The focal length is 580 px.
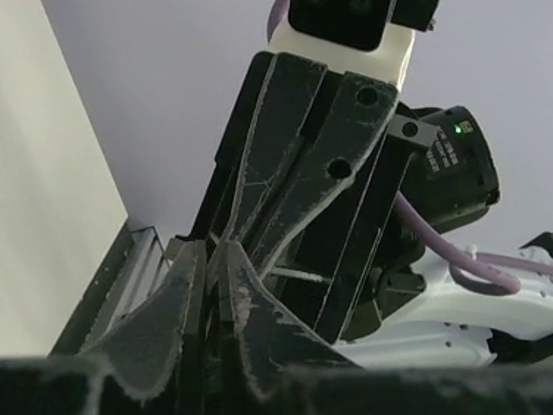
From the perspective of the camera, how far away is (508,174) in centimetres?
76.3

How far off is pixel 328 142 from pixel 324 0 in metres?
0.068

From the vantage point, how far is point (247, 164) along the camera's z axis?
0.638 feet

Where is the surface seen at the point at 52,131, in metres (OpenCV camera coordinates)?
(-0.221, -0.074, 0.543)

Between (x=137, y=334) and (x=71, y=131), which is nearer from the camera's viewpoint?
(x=137, y=334)

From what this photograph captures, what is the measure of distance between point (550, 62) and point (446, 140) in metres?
0.502

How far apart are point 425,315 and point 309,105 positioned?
28.6 centimetres

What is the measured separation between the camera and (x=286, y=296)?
21.7cm

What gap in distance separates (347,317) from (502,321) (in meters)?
0.293

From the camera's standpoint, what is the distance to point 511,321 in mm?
470

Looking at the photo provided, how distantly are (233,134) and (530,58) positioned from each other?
1.944 feet

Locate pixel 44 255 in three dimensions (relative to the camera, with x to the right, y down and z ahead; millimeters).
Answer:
(-193, 40, 463)

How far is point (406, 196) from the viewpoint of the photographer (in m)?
0.293

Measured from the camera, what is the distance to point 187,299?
10.2 centimetres

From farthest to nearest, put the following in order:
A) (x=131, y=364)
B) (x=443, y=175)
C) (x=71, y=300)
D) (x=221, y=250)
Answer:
(x=71, y=300)
(x=443, y=175)
(x=221, y=250)
(x=131, y=364)

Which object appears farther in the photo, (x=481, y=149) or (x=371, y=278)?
(x=371, y=278)

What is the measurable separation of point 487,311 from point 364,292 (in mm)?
163

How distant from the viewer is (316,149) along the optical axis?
0.656 feet

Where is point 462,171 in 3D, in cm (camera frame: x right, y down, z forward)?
(9.2, -1.8, 29.4)

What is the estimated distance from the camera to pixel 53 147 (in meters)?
0.537

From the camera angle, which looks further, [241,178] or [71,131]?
[71,131]

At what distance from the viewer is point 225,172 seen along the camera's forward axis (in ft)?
0.768

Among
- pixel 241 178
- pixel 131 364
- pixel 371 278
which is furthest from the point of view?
pixel 371 278
